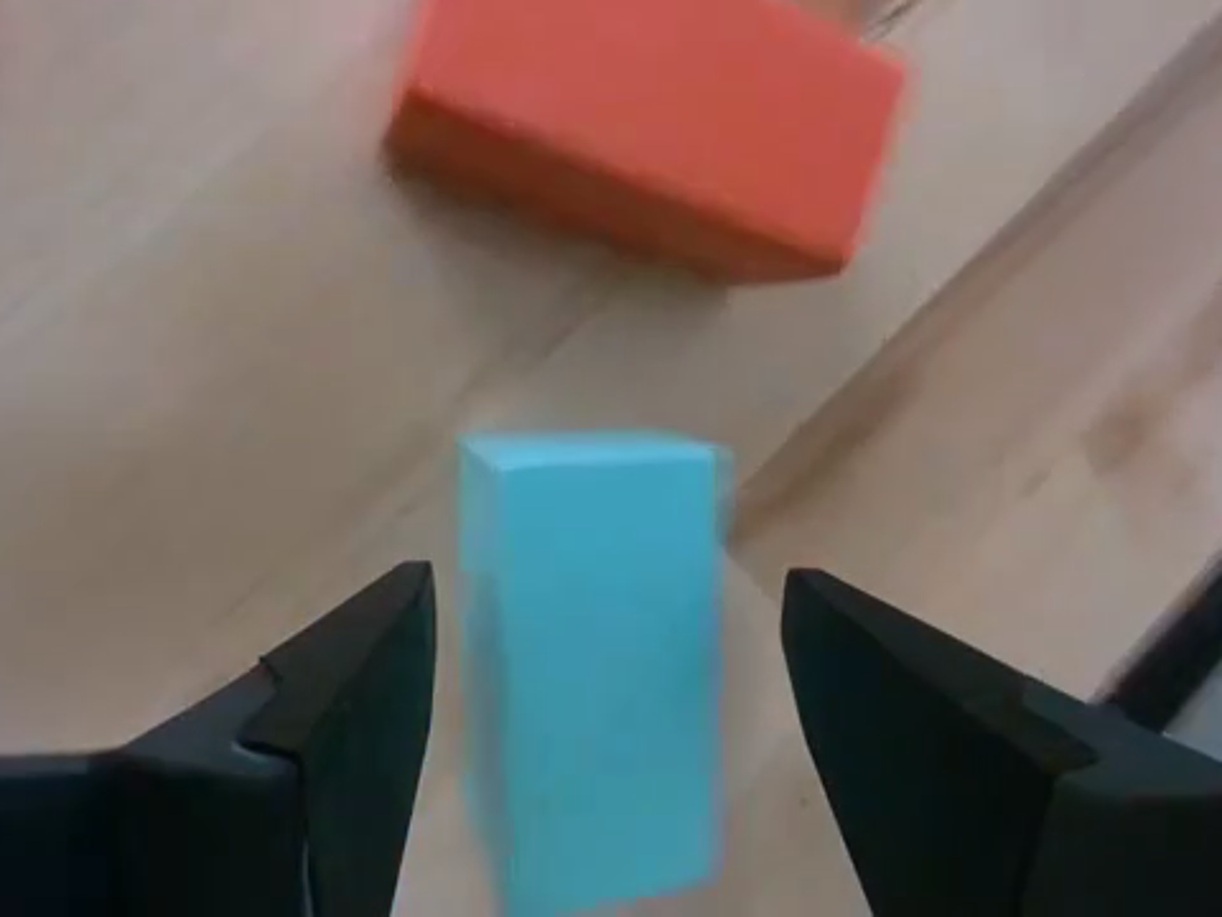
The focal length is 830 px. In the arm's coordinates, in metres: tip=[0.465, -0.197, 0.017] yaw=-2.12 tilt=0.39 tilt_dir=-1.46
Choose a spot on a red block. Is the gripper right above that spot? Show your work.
Red block: at (647, 128)
Spot straight below the gripper: (636, 609)
Offset right in the picture ≈ -0.001 m
Offset up in the picture ≈ 0.061 m
Picture right, in the arm's axes = (cos(yaw), sin(yaw)) = (cos(-2.12), sin(-2.12)) = (-0.522, -0.853)
Picture up, in the arm's axes = (-sin(yaw), cos(yaw)) = (0.853, -0.522)
Move = offset right * picture right + offset up * picture up = -0.001 * (-0.522, -0.853) + 0.061 * (0.853, -0.522) = (0.053, -0.031) m
Target = tip + move = (0.465, -0.197) + (0.053, -0.031) = (0.518, -0.228) m
Length of the move = sqrt(0.053^2 + (-0.031)^2) = 0.061 m
Lined up (within 0.02 m)? 0.061 >= 0.02, so no
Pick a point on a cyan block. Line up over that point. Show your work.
Cyan block: at (594, 648)
Spot straight below the gripper: (636, 609)
Offset right in the picture ≈ -0.007 m
Offset up in the picture ≈ -0.003 m
Picture right, in the arm's axes = (cos(yaw), sin(yaw)) = (cos(-2.12), sin(-2.12)) = (-0.522, -0.853)
Picture up, in the arm's axes = (-sin(yaw), cos(yaw)) = (0.853, -0.522)
Move = offset right * picture right + offset up * picture up = -0.007 * (-0.522, -0.853) + (-0.003) * (0.853, -0.522) = (0.001, 0.008) m
Target = tip + move = (0.465, -0.197) + (0.001, 0.008) = (0.466, -0.189) m
Length of the move = sqrt(0.001^2 + 0.008^2) = 0.008 m
Lined up before moving (within 0.02 m)? 0.008 < 0.02, so yes
